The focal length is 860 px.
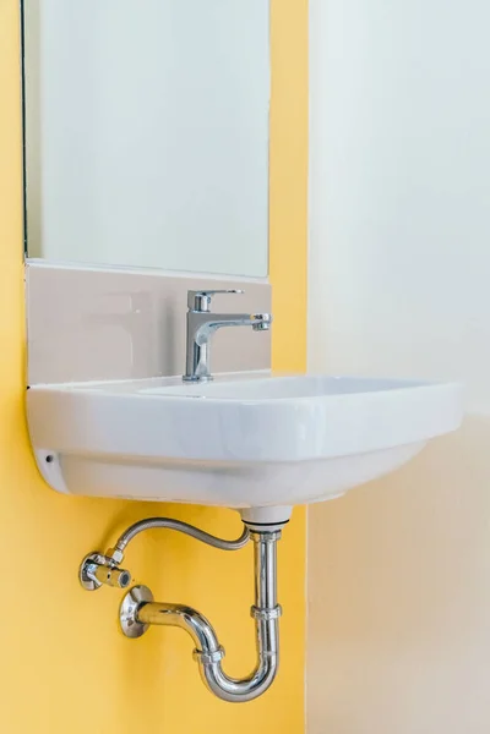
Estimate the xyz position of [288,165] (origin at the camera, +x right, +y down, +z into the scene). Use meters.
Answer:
(0.08, -0.36, 1.53)

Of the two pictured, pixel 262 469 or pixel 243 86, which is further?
pixel 243 86

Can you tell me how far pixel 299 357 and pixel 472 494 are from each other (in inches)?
15.1

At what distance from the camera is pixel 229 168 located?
4.56ft

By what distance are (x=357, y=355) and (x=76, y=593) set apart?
0.70m

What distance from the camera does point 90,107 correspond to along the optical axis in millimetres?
1083

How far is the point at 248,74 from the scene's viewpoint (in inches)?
56.4

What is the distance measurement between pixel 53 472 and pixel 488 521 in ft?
2.53

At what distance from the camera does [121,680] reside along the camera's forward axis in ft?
3.61

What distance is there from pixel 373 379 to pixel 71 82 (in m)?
0.56

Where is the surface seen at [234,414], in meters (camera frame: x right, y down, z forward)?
(-0.01, 0.05, 0.83)

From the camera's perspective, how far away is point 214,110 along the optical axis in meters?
1.36

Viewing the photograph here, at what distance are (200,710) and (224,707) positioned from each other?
0.25ft

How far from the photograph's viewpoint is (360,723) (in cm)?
154

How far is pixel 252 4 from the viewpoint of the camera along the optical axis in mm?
1434

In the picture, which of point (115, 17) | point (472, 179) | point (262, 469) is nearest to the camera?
point (262, 469)

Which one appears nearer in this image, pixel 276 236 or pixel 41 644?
pixel 41 644

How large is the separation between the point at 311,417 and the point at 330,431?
29 millimetres

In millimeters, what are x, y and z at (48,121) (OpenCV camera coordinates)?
(-228, -285, 996)

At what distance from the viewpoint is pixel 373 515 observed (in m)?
1.51

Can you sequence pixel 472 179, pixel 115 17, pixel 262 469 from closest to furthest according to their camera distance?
pixel 262 469 → pixel 115 17 → pixel 472 179

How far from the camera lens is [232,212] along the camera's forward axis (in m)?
1.40

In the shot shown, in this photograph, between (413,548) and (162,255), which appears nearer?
(162,255)
